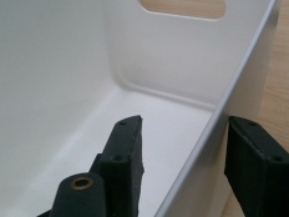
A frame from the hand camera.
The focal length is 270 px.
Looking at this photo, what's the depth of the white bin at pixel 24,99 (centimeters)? It's about 23.3 centimeters away.
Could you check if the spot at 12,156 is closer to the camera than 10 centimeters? No.
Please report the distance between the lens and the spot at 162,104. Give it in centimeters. Somewhere near 29.0 centimeters.
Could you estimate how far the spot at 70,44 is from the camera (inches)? 10.2 inches from the camera.
